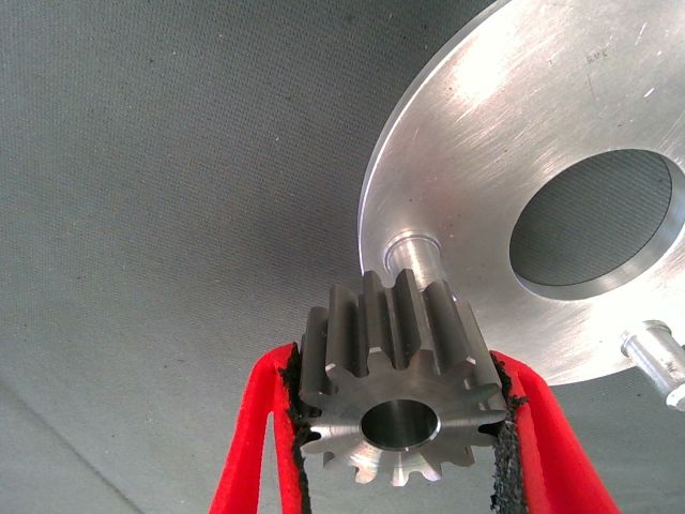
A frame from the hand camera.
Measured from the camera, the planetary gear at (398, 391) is 3.0 inches away.
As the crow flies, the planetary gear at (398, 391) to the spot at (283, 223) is 2.4 inches.
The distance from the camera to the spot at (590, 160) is 4.4 inches.
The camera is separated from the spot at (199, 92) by 3.8 inches.
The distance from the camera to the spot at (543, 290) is 5.2 inches.
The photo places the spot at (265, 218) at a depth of 4.6 inches.
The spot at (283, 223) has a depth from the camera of 4.6 inches.
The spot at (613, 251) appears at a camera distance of 5.1 inches.
